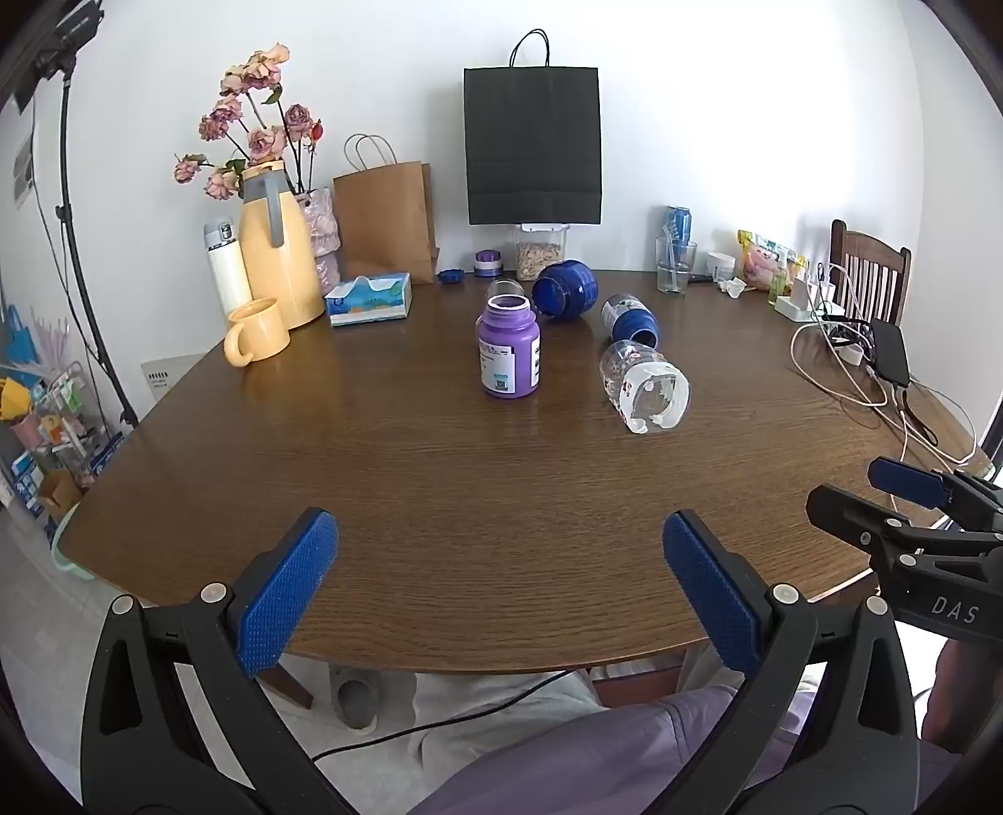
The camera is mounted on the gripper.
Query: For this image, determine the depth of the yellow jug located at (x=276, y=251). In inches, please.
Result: It's roughly 21.0 in from the lens.
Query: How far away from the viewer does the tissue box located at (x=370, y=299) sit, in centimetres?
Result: Looks like 58.0 cm.
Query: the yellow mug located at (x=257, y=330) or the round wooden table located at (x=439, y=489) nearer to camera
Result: The round wooden table is the nearer one.
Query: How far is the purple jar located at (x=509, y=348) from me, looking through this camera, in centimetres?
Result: About 37.6 cm.
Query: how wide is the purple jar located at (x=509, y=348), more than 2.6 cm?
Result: Yes
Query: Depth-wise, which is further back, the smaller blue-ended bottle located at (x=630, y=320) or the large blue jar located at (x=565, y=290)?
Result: The large blue jar, by depth.
